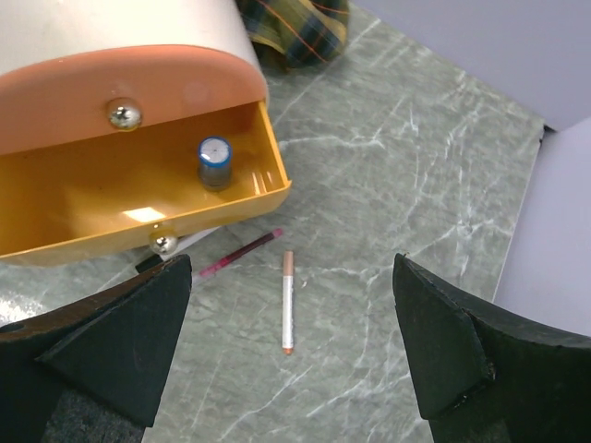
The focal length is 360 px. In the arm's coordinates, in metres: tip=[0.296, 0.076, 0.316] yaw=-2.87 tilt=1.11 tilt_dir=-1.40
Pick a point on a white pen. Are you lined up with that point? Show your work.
White pen: at (288, 257)
Where the gripper would land if lowered vertically: (248, 288)
Error right in the image ≈ 0.048 m
Error up in the image ≈ 0.039 m
Image right, in the arm's axes = (cos(yaw), sin(yaw)) = (cos(-2.87), sin(-2.87)) = (-0.963, -0.268)
Image up, in the arm's axes = (-sin(yaw), cos(yaw)) = (0.268, -0.963)
Move = error right × image right + error up × image up = 0.048 × (-0.963, -0.268) + 0.039 × (0.268, -0.963) = (-0.036, -0.050) m
New position = tip + move = (0.296, 0.076) + (-0.036, -0.050) = (0.260, 0.026) m
Length of the move = √((-0.036)² + (-0.050)²) = 0.062 m
Lined up (within 0.02 m)? 0.062 ≥ 0.02, so no
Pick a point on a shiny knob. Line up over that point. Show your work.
Shiny knob: at (124, 113)
Where the gripper would land if lowered vertically: (248, 288)
Error right in the image ≈ -0.097 m
Error up in the image ≈ 0.106 m
Image right, in the arm's axes = (cos(yaw), sin(yaw)) = (cos(-2.87), sin(-2.87)) = (-0.963, -0.268)
Image up, in the arm's axes = (-sin(yaw), cos(yaw)) = (0.268, -0.963)
Move = error right × image right + error up × image up = -0.097 × (-0.963, -0.268) + 0.106 × (0.268, -0.963) = (0.122, -0.076) m
New position = tip + move = (0.296, 0.076) + (0.122, -0.076) = (0.418, 0.000) m
Length of the move = √(0.122² + (-0.076)²) = 0.144 m
Lined up to begin with (within 0.02 m)? 0.144 ≥ 0.02, so no
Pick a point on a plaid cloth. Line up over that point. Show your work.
Plaid cloth: at (305, 29)
Where the gripper would land if lowered vertically: (248, 288)
Error right in the image ≈ 0.054 m
Error up in the image ≈ 0.316 m
Image right, in the arm's axes = (cos(yaw), sin(yaw)) = (cos(-2.87), sin(-2.87)) = (-0.963, -0.268)
Image up, in the arm's axes = (-sin(yaw), cos(yaw)) = (0.268, -0.963)
Move = error right × image right + error up × image up = 0.054 × (-0.963, -0.268) + 0.316 × (0.268, -0.963) = (0.033, -0.319) m
New position = tip + move = (0.296, 0.076) + (0.033, -0.319) = (0.329, -0.243) m
Length of the move = √(0.033² + (-0.319)²) = 0.321 m
Lined up to begin with (within 0.02 m)? 0.321 ≥ 0.02, so no
